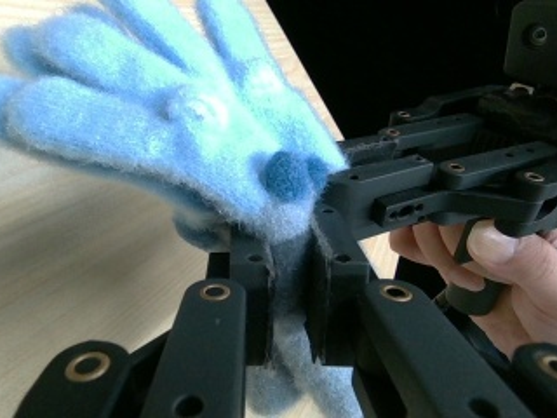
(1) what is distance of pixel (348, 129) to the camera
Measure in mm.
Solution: 594 millimetres
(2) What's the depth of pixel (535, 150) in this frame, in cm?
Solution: 14.0 centimetres
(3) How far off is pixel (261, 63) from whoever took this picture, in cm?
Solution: 9.5 centimetres
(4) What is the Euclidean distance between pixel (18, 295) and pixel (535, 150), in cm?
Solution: 18.7 centimetres
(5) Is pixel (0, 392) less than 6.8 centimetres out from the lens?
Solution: No
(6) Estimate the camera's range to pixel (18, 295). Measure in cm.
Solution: 12.2 centimetres
